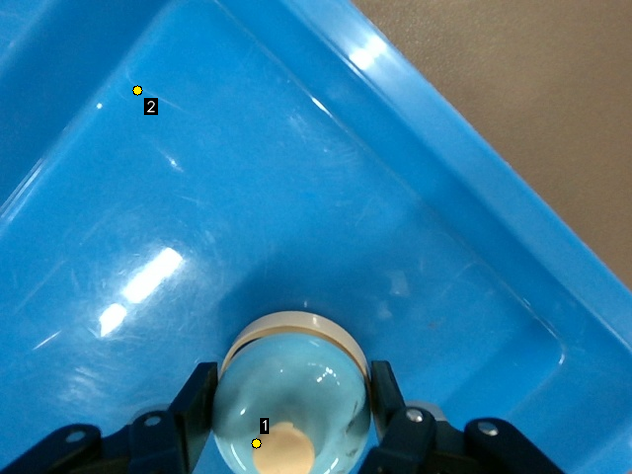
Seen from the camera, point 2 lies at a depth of 148mm.
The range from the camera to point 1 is 117mm.
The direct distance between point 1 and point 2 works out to 135mm.
